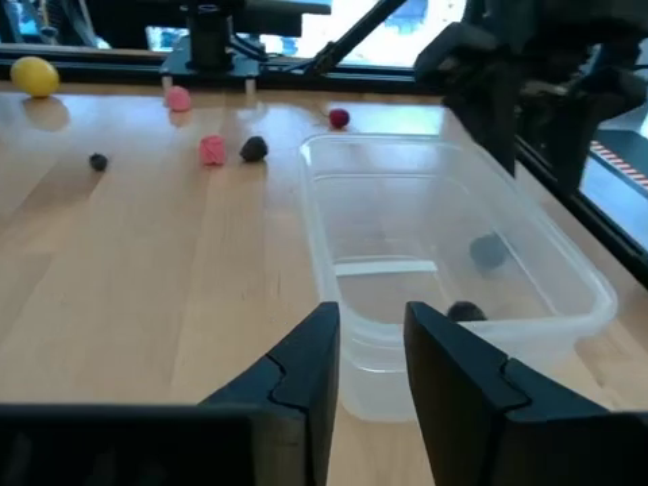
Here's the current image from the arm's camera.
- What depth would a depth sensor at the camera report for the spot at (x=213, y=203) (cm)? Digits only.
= 38.0
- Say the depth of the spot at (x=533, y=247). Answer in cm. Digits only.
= 23.2
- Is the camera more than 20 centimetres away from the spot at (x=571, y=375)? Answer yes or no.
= Yes
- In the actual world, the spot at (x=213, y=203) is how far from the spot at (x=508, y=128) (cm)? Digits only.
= 24.1
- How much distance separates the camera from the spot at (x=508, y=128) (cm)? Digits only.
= 30.2
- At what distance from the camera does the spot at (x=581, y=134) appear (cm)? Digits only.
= 33.9
